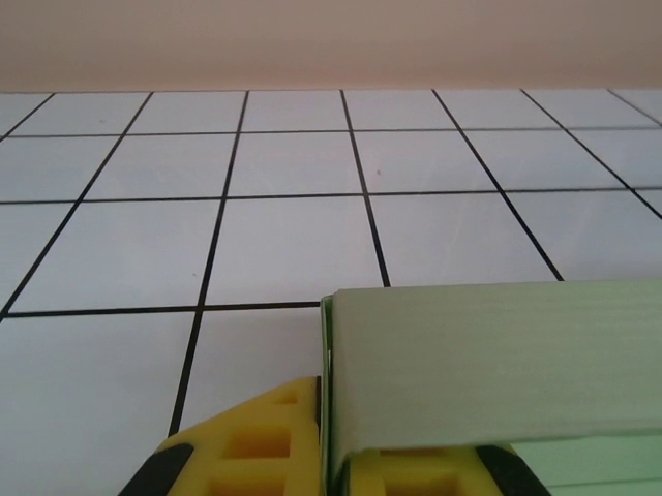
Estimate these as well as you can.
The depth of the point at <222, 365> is 18.7 cm.
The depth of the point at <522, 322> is 7.7 cm.
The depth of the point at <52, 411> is 16.9 cm.
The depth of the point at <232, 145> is 34.3 cm.
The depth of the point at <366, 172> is 31.5 cm.
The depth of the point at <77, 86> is 43.6 cm.
